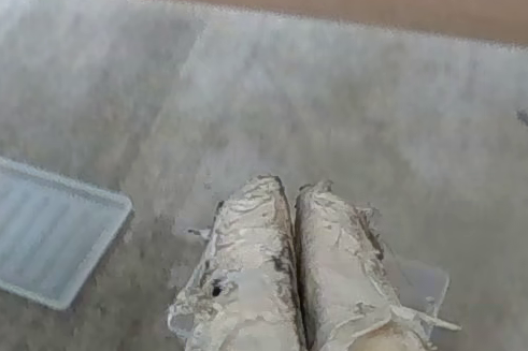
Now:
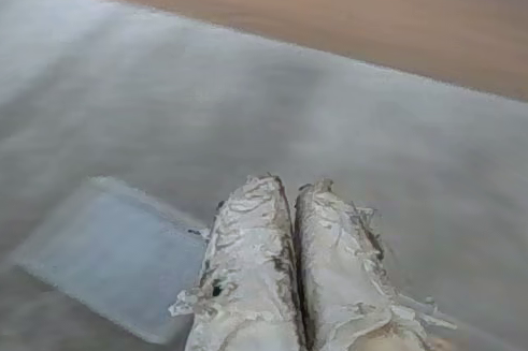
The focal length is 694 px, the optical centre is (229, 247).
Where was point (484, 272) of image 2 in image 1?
[365, 193]
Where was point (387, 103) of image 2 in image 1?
[259, 45]
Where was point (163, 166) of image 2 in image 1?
[46, 136]
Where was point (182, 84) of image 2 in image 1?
[54, 51]
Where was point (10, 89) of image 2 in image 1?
out of view
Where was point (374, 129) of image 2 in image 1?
[249, 72]
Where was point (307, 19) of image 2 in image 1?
out of view
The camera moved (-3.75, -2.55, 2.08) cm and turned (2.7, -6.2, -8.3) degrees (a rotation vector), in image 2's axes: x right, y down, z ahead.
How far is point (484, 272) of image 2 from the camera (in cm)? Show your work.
Same point in image 1: (365, 193)
Lens distortion: small
Corrected for the turn = (365, 193) rotated by (-2.7, 6.2, 8.3) degrees = (449, 251)
Parallax in x = 449 − 484 = -35 px
Pixels from centre = 449 − 229 = 220 px
Depth = (focal length × move right − pixels from centre × move ahead) ÷ parallax = (694 × (-3.75) − 220 × 2.08) ÷ (-35) = (-2602.5 − 457.6) ÷ (-35) = -3060.1 ÷ (-35) = 87.4 cm
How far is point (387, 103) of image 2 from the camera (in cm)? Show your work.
Same point in image 1: (259, 45)
Lens distortion: small
Corrected for the turn = (259, 45) rotated by (-2.7, 6.2, 8.3) degrees = (360, 89)
Parallax in x = 360 − 387 = -27 px
Pixels from centre = 360 − 229 = 131 px
Depth = (focal length × move right − pixels from centre × move ahead) ÷ parallax = (694 × (-3.75) − 131 × 2.08) ÷ (-27) = (-2602.5 − 272.48) ÷ (-27) = -2874.98 ÷ (-27) = 106.5 cm
